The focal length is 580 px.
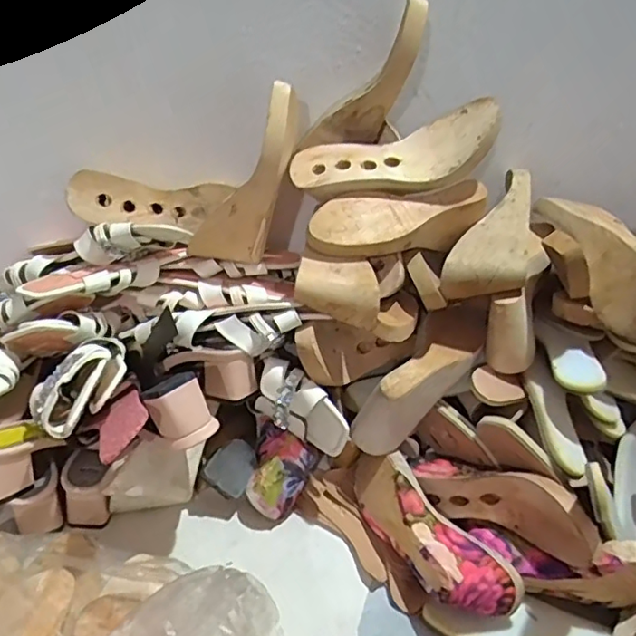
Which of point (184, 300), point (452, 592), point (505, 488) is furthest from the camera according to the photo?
point (184, 300)

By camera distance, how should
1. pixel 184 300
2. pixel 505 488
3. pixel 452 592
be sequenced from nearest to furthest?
1. pixel 452 592
2. pixel 505 488
3. pixel 184 300

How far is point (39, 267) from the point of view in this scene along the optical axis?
0.70m

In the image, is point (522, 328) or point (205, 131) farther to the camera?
point (205, 131)

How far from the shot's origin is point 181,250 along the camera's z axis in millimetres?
729

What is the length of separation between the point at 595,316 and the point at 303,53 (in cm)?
45.5

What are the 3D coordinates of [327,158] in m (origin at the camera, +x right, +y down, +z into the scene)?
(0.011, -0.184, 0.668)

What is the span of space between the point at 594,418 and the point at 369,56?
501 mm

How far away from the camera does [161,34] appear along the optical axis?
0.72 metres

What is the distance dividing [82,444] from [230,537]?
199 mm

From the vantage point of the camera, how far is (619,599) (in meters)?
0.61

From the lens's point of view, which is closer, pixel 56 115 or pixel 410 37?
pixel 410 37

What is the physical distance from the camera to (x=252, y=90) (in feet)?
2.38

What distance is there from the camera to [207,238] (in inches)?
27.37

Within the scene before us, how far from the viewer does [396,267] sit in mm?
656

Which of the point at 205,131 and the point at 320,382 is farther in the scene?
the point at 205,131

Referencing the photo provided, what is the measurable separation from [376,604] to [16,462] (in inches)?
16.06

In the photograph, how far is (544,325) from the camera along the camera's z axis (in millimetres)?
740

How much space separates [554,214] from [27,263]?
0.65 meters

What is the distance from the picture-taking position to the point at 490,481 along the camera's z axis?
0.64m

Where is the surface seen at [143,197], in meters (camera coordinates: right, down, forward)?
(-0.212, -0.146, 0.705)

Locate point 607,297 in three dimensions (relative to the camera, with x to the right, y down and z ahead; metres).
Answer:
(0.322, -0.023, 0.646)

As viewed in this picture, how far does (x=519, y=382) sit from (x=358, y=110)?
375 millimetres
